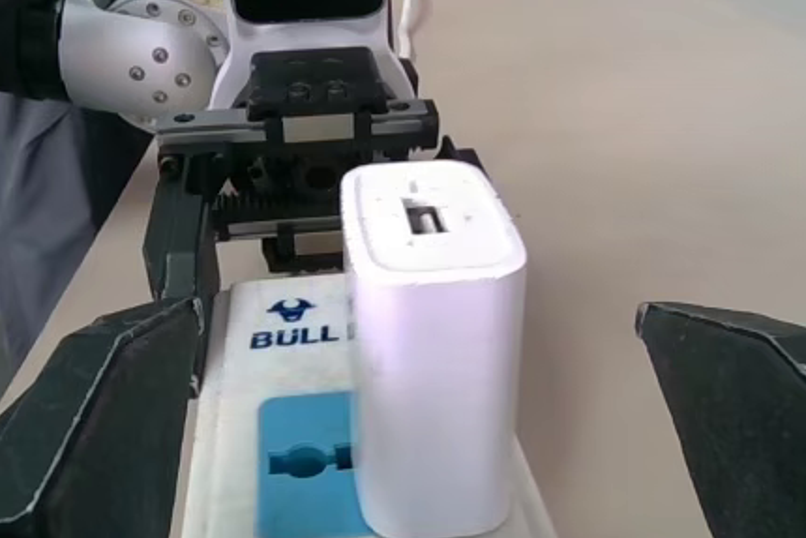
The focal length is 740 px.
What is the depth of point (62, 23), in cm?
28.0
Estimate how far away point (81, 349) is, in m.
0.075
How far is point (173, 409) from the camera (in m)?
0.094
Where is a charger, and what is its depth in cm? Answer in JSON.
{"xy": [430, 342], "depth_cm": 9.6}
